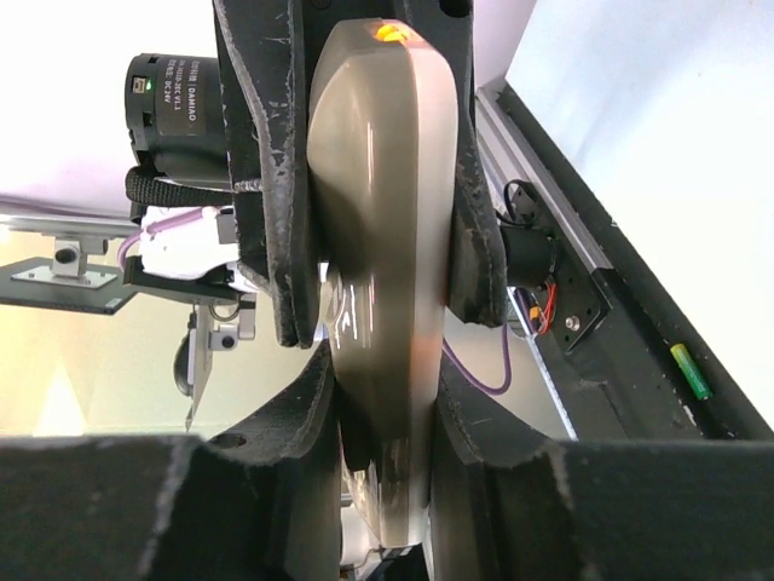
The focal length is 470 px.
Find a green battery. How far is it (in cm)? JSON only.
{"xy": [697, 381], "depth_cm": 34.3}
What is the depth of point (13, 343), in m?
0.849
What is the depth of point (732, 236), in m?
0.318
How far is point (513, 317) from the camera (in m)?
0.566
